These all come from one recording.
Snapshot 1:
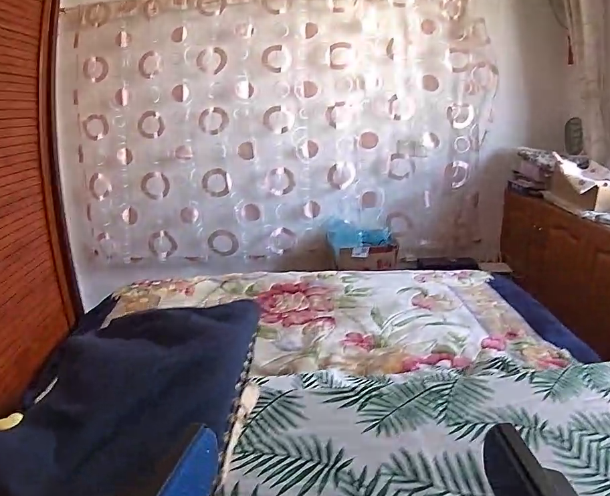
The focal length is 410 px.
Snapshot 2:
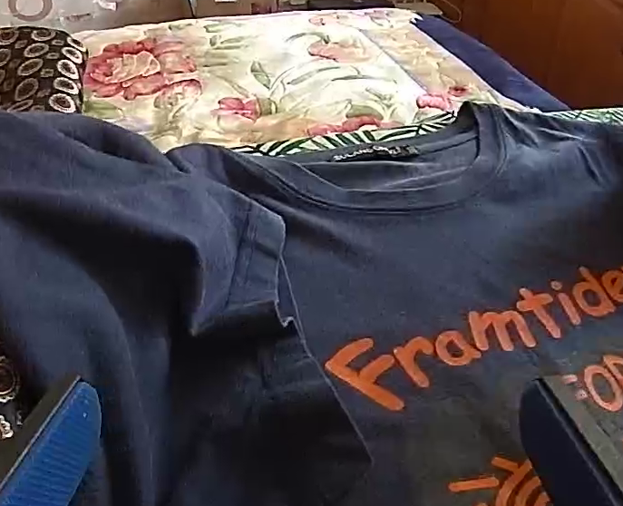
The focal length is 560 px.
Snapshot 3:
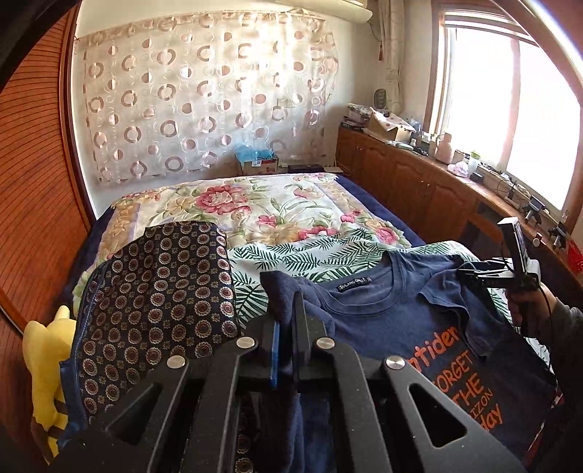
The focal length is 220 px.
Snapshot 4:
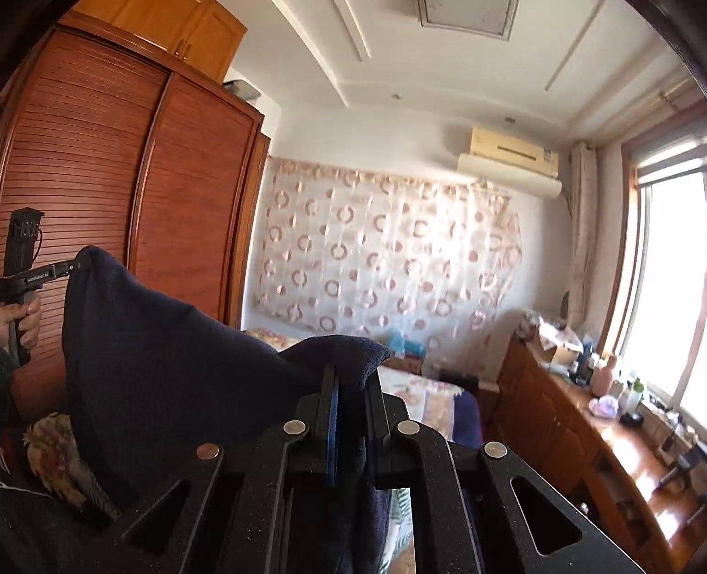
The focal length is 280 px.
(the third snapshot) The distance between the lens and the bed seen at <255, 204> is 3 feet.
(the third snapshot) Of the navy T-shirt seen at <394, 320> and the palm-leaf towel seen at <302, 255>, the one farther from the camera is the palm-leaf towel.
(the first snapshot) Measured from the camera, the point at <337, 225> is 7 feet away.
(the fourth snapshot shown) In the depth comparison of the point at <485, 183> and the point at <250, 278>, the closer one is the point at <485, 183>.
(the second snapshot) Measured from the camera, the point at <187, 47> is 4 feet away.
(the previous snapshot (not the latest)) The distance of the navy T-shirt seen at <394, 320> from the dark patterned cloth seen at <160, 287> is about 1 foot.
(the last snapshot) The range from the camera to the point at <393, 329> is 8 feet.
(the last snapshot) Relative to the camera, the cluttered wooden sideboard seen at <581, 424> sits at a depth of 3 feet.
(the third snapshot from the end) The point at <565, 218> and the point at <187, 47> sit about 3 feet from each other.
